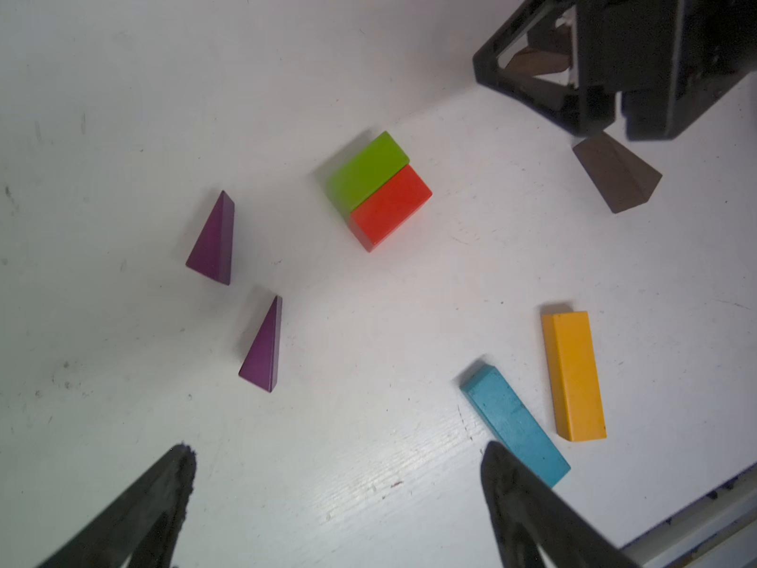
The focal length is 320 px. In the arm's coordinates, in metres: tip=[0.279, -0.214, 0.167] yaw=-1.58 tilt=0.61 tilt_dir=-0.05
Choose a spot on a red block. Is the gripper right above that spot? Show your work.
Red block: pixel (402, 196)
Spot straight below the gripper: (333, 379)
Offset right in the picture ~ 0.051 m
Offset up in the picture ~ 0.128 m
Picture right, in the arm's axes = (cos(yaw), sin(yaw)) = (cos(-1.58), sin(-1.58)) = (-0.009, -1.000)
Picture up, in the arm's axes = (-sin(yaw), cos(yaw)) = (1.000, -0.009)
Move = offset right * picture right + offset up * picture up = 0.051 * (-0.009, -1.000) + 0.128 * (1.000, -0.009) = (0.128, -0.052) m
Goal = tip + move = (0.279, -0.214) + (0.128, -0.052) = (0.407, -0.266) m
Length of the move = sqrt(0.128**2 + (-0.052)**2) = 0.138 m
Lined up (within 0.02 m)? 0.138 >= 0.02, so no
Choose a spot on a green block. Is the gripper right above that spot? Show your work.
Green block: pixel (367, 172)
Spot straight below the gripper: (333, 379)
Offset right in the picture ~ 0.025 m
Offset up in the picture ~ 0.145 m
Picture right, in the arm's axes = (cos(yaw), sin(yaw)) = (cos(-1.58), sin(-1.58)) = (-0.009, -1.000)
Picture up, in the arm's axes = (-sin(yaw), cos(yaw)) = (1.000, -0.009)
Move = offset right * picture right + offset up * picture up = 0.025 * (-0.009, -1.000) + 0.145 * (1.000, -0.009) = (0.145, -0.026) m
Goal = tip + move = (0.279, -0.214) + (0.145, -0.026) = (0.424, -0.240) m
Length of the move = sqrt(0.145**2 + (-0.026)**2) = 0.147 m
Lined up (within 0.02 m)? 0.147 >= 0.02, so no
